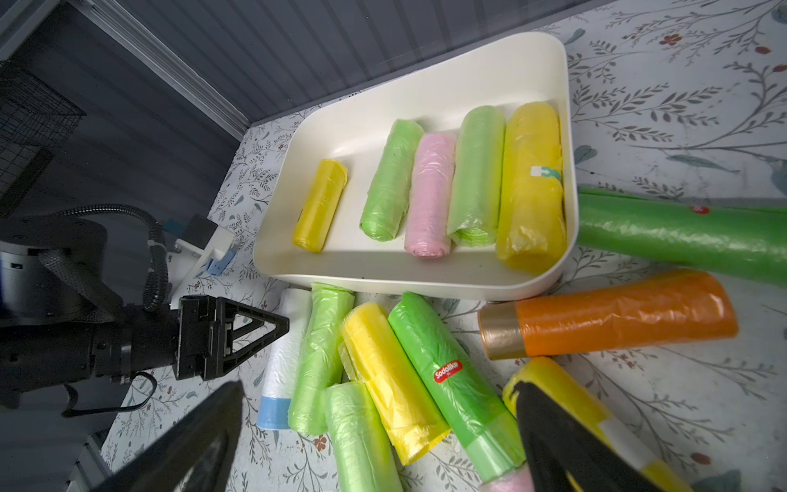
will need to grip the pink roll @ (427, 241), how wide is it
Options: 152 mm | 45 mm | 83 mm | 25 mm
45 mm
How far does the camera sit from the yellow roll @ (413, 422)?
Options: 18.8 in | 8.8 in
8.8 in
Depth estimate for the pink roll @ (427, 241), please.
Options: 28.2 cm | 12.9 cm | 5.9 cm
28.2 cm
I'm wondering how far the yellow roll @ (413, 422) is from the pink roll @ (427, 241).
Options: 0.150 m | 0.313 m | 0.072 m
0.150 m
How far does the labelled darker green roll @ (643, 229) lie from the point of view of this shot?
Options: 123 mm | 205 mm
205 mm
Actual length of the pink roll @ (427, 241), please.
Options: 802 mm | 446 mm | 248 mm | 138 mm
138 mm
